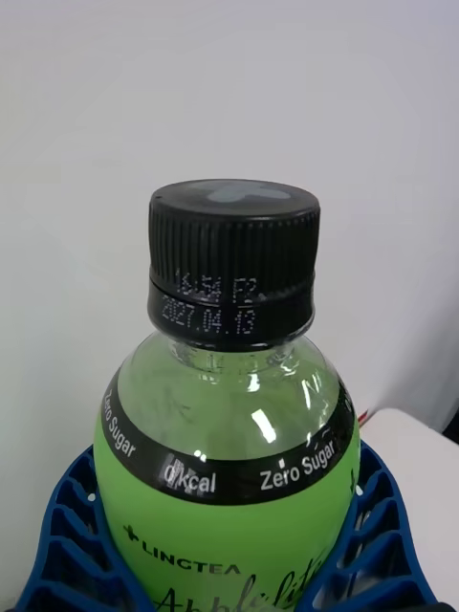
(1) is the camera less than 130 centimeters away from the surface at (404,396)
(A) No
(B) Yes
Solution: B
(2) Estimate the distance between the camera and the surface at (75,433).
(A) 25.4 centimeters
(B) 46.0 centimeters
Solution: A
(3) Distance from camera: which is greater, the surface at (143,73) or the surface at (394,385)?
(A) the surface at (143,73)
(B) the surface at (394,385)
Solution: B
